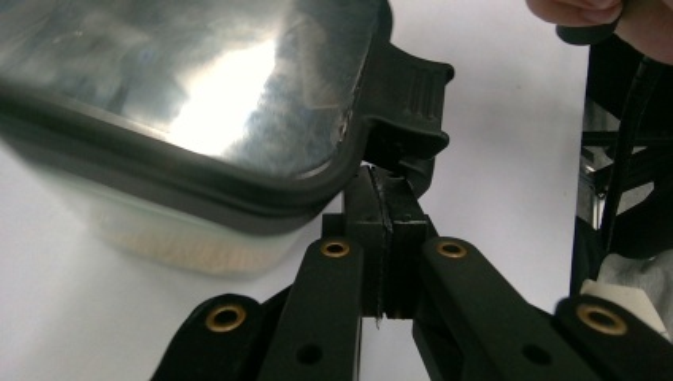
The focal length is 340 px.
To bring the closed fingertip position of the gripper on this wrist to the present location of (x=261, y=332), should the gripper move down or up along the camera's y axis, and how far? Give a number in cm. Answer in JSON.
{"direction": "down", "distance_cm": 1.7}

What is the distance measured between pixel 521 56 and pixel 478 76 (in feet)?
0.18

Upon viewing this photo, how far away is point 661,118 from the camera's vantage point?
1.12m

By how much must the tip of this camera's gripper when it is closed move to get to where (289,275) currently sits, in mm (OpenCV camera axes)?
(-29, 28, 27)

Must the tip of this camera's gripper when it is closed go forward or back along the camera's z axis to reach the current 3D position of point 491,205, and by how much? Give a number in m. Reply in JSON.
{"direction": "forward", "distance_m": 0.075}

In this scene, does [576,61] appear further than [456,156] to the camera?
Yes

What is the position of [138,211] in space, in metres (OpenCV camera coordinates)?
(-0.075, 0.008, 0.130)

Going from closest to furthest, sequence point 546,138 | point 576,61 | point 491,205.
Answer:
point 491,205, point 546,138, point 576,61

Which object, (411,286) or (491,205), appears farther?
(491,205)

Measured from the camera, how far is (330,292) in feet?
0.20

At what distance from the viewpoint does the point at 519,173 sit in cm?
20.4

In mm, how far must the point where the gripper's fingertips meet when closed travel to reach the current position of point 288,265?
48

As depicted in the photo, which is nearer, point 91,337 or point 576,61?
point 91,337

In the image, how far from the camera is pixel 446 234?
17.1 cm

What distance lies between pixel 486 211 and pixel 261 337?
0.524ft

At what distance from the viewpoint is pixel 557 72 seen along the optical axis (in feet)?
0.85

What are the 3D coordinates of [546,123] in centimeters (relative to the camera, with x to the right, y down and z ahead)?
(14.3, -4.5, 23.1)

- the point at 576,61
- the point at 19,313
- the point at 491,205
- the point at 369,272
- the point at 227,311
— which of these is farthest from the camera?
the point at 576,61

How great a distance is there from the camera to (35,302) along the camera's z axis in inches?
4.36

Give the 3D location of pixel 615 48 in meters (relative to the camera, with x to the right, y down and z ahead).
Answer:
(0.856, -0.432, 1.041)

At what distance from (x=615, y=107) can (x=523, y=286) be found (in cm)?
140.1

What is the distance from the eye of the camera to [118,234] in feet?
0.41

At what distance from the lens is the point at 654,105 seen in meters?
1.11

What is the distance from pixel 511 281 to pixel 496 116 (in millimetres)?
104

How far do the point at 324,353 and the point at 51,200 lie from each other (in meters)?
0.13

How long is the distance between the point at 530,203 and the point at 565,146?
0.205ft

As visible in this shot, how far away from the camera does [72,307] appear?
0.11m
